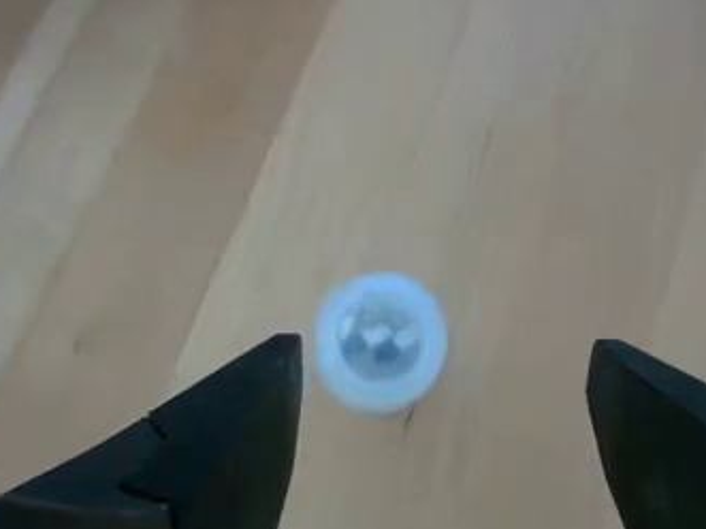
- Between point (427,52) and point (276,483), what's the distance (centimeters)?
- 18.7 cm
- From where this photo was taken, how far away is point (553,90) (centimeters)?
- 23.9 cm
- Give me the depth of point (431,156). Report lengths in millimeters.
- 234 mm
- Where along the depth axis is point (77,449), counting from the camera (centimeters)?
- 21.5 cm
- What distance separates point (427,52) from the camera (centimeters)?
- 24.2 cm
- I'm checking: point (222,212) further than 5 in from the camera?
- Yep
